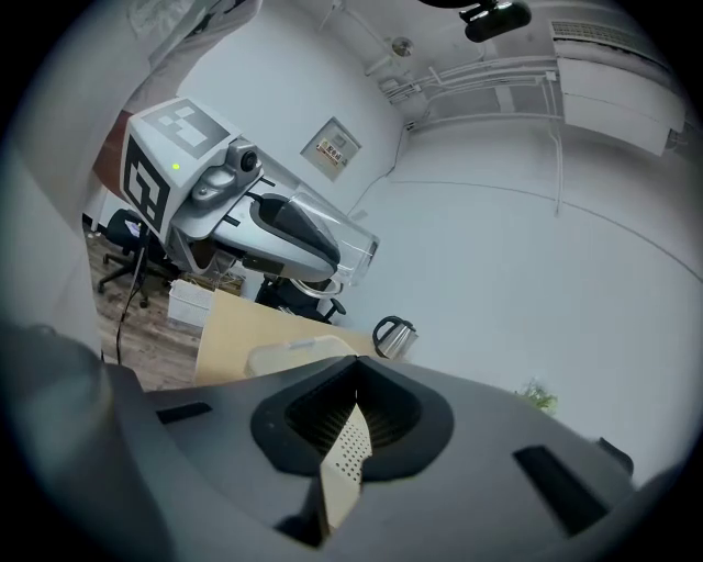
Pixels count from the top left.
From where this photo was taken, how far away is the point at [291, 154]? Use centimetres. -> 136.9 cm
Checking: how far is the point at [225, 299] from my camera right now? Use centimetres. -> 47.7 cm
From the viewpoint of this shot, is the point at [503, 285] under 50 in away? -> yes
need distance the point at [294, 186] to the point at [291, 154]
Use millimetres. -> 331 mm
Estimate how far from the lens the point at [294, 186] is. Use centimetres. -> 158.9 cm
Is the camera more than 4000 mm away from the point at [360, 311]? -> no
